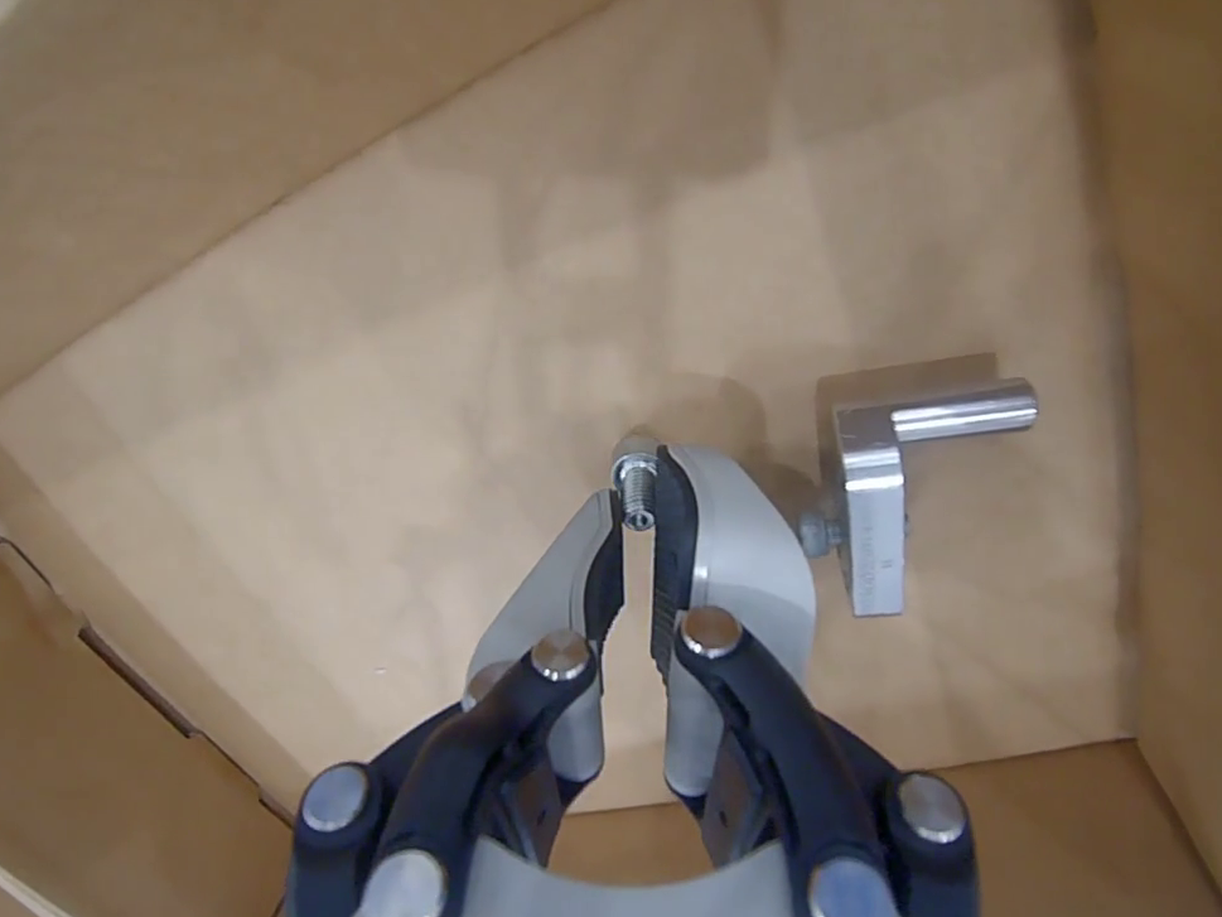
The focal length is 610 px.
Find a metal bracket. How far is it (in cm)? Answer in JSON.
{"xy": [861, 524], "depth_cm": 11.1}
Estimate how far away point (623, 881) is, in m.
0.183
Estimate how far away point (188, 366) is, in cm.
14.0
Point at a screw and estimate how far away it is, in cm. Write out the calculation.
Pixel: (637, 449)
Endpoints: (632, 530), (635, 434)
Span in the image = sqrt((635 - 632)**2 + (530 - 434)**2) = 96 px
True span ~ 2.1 cm
Distance = focal length * true span / span in the image = 610 * 2.1 / 96 = 13.3 cm
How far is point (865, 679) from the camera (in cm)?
15.9
